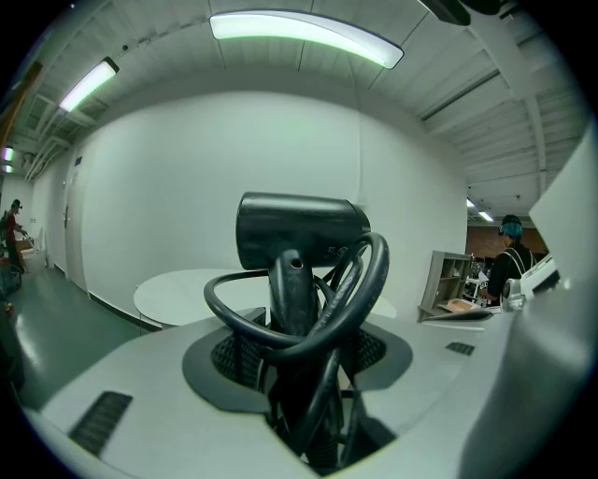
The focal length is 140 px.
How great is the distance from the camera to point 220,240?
86.9cm

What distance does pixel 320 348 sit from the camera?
0.200ft

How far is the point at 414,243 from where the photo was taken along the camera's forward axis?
1.13 m

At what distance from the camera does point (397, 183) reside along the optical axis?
1055 mm

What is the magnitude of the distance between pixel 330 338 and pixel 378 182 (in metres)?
1.26

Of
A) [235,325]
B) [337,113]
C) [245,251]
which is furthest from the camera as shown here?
[337,113]

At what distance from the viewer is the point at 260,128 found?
849 millimetres

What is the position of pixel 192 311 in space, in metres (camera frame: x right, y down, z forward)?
(-0.365, 0.244, 0.380)

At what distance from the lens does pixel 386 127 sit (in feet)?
3.31

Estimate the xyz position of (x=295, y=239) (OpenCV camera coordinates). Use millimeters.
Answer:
(-3, 0, 111)

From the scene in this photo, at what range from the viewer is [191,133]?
768 millimetres

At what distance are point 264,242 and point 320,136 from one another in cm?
113.8

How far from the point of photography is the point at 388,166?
1029mm

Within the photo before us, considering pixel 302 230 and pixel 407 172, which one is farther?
pixel 407 172

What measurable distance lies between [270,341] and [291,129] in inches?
46.81

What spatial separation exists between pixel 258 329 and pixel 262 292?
616 millimetres

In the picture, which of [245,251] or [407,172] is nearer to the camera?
[245,251]

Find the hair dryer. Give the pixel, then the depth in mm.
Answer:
[299,230], 111 mm
